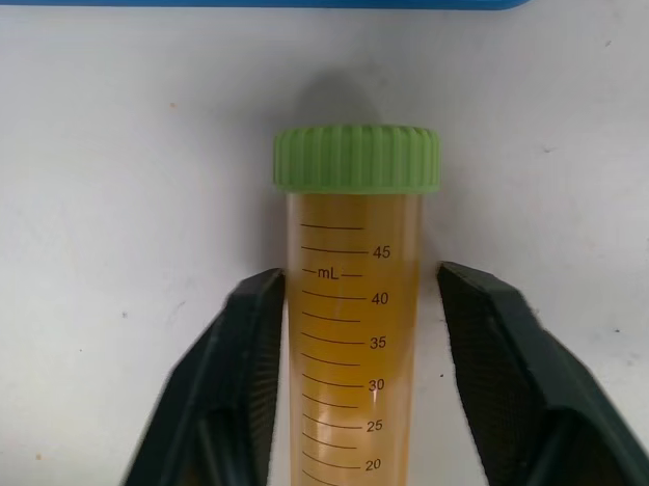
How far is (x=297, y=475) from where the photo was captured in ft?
0.339

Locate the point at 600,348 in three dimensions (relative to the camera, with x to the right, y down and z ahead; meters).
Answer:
(0.075, 0.029, 0.110)

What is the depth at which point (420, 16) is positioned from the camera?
0.098 m

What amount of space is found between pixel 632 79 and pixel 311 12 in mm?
79

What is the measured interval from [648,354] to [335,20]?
12.1 cm

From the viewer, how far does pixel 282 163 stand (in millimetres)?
90

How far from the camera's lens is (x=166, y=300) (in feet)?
0.391

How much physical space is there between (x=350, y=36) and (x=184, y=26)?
42 millimetres

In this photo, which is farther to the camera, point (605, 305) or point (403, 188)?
point (605, 305)

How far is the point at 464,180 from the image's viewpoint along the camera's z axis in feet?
0.332

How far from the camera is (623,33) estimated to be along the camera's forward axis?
9.6 cm

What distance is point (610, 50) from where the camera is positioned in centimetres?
9.6

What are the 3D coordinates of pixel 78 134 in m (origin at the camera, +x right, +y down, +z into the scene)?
(-0.068, -0.030, 0.111)

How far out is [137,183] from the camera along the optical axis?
0.370 feet

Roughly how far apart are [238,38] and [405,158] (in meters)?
0.055

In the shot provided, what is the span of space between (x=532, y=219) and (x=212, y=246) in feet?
0.278

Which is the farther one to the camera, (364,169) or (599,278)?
(599,278)

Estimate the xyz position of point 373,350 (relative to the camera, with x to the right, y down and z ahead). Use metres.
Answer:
(0.011, 0.024, 0.091)

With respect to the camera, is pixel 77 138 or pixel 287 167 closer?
pixel 287 167

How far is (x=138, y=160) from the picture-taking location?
0.366 feet

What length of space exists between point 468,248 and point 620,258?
40mm
